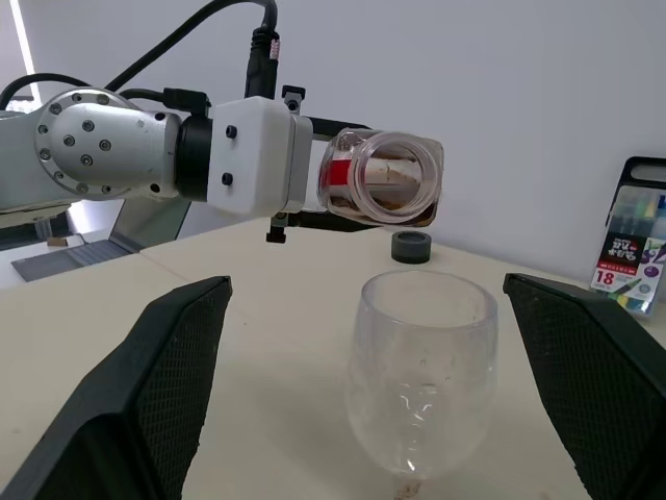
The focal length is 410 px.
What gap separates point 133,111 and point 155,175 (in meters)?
0.035

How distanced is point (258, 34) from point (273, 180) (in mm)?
79

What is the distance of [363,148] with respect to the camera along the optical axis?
0.570ft

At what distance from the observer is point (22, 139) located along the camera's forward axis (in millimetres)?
203

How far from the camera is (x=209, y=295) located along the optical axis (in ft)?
0.279

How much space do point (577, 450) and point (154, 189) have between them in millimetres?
216

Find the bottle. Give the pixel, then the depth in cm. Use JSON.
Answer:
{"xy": [380, 179], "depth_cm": 17.6}

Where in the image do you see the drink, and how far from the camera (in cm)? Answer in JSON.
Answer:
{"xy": [388, 200], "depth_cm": 17.9}

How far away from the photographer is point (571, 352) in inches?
2.97

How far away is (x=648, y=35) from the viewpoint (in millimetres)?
501

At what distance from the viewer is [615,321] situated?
70mm

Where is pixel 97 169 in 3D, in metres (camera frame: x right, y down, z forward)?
(-0.119, -0.042, 0.210)

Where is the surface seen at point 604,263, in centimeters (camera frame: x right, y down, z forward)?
(34.6, 1.6, 51.1)

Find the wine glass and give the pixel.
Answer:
(420,384)

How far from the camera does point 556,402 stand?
8.0 centimetres

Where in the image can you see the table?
[125,311]

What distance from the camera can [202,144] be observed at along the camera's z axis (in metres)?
0.212

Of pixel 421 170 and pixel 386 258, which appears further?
pixel 386 258

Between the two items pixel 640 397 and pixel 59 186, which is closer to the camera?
pixel 640 397

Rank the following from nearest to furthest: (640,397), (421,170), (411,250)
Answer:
(640,397), (421,170), (411,250)

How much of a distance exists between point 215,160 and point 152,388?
0.492 ft
